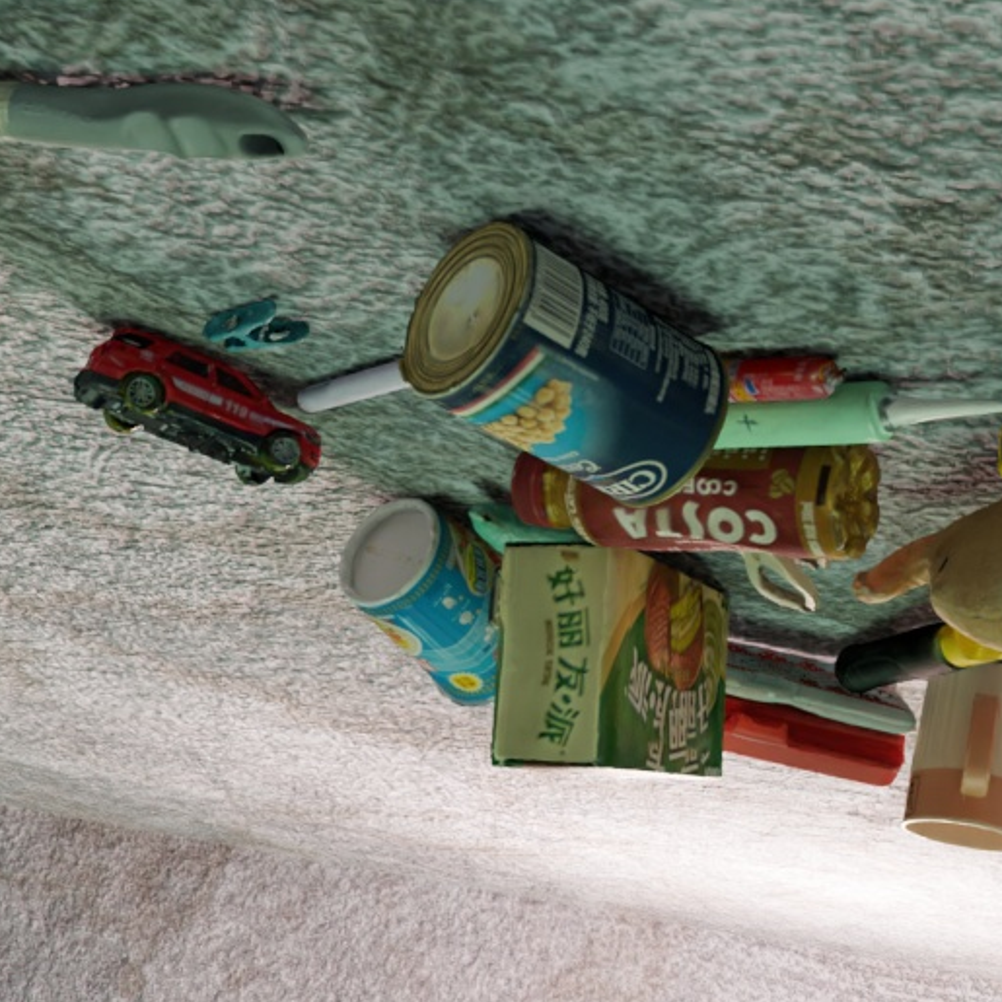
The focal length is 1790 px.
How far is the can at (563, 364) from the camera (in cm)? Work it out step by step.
Edges: (425, 282), (706, 460)
Real size ≈ 13.1 cm
Size in pixels = √((706 - 425)² + (460 - 282)²) = 333 px
Depth = focal length · real size / size in pixels = 1790 · 13.1 / 333 = 70.4 cm
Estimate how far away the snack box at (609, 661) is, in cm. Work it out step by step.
Edges: (498, 661), (726, 661)
Real size ≈ 12.5 cm
Size in pixels = 726 - 498 = 228 px
Depth = focal length · real size / size in pixels = 1790 · 12.5 / 228 = 98.1 cm
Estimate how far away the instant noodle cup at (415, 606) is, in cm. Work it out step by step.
Edges: (347, 542), (496, 690)
Real size ≈ 12.3 cm
Size in pixels = √((496 - 347)² + (690 - 542)²) = 210 px
Depth = focal length · real size / size in pixels = 1790 · 12.3 / 210 = 104.8 cm
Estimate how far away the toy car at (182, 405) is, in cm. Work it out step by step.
Edges: (87, 359), (322, 453)
Real size ≈ 12.4 cm
Size in pixels = √((322 - 87)² + (453 - 359)²) = 253 px
Depth = focal length · real size / size in pixels = 1790 · 12.4 / 253 = 87.7 cm
